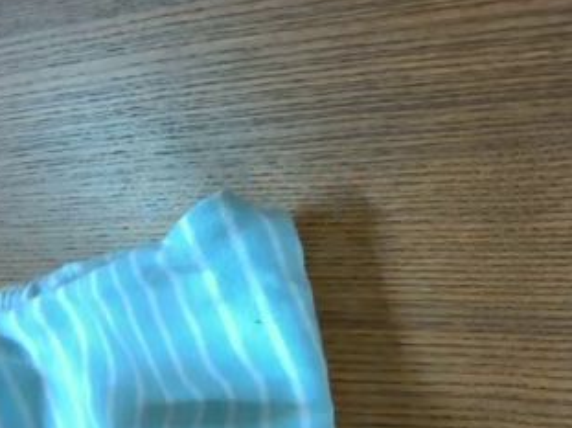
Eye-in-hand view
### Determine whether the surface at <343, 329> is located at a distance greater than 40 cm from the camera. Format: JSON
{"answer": false}

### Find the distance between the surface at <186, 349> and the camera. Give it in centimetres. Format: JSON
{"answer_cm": 17.7}

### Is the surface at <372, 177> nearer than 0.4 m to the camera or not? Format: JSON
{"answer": true}

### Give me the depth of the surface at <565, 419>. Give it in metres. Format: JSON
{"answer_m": 0.151}

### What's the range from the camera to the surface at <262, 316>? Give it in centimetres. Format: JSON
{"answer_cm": 16.8}

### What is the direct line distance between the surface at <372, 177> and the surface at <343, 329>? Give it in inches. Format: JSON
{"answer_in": 1.8}

